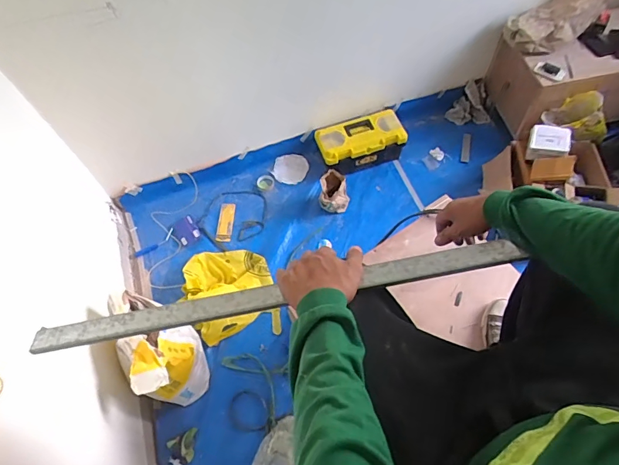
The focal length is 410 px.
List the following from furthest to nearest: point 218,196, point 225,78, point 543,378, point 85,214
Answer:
point 218,196, point 85,214, point 225,78, point 543,378

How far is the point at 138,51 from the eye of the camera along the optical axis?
4.736 ft

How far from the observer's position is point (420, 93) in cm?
196.9

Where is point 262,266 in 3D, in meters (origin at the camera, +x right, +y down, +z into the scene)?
(-0.194, 0.141, 1.731)

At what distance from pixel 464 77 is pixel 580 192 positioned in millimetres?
750

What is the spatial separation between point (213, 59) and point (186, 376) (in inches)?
42.66

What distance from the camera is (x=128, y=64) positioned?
4.927 ft

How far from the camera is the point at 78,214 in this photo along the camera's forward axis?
1.716m

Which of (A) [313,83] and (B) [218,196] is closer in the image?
(A) [313,83]

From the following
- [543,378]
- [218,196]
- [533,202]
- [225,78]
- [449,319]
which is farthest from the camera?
[218,196]

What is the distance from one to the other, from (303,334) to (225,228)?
1.448 metres

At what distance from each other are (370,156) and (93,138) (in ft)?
3.840

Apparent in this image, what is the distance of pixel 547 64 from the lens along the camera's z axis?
60.94 inches

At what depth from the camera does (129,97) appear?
1617 millimetres

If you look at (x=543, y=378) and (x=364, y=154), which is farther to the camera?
(x=364, y=154)

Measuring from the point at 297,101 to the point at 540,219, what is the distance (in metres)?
1.289

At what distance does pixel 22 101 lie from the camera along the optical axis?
1.369 m

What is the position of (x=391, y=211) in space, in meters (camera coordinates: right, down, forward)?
(0.356, -0.091, 1.807)

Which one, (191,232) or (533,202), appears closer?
(533,202)

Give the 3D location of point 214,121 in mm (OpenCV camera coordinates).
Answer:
(-392, -457, 1717)

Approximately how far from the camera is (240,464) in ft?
4.686

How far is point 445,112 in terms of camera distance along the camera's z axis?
1974 mm

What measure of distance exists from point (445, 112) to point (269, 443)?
1613 mm
